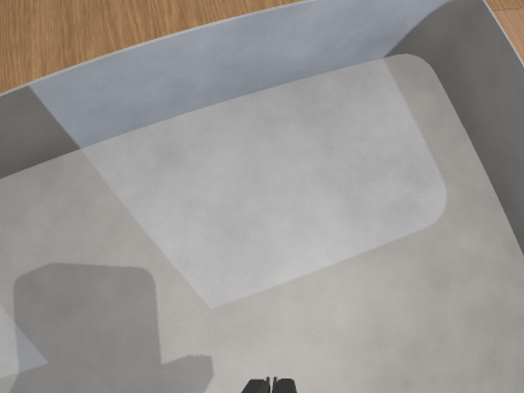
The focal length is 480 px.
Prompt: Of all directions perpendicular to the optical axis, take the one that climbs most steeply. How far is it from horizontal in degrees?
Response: 17

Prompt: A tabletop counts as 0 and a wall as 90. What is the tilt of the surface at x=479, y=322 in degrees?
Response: 0

